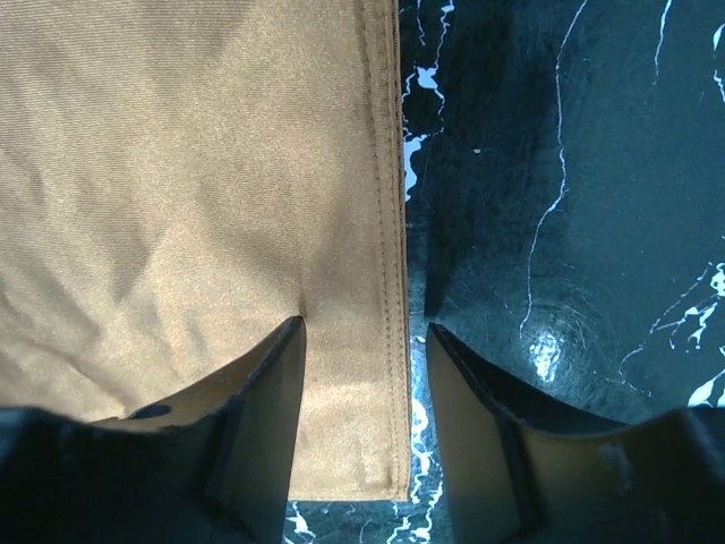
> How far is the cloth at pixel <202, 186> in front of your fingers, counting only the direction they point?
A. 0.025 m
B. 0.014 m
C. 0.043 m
A.
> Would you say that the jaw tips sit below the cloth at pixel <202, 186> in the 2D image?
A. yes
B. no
A.
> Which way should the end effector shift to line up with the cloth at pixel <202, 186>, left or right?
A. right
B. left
B.
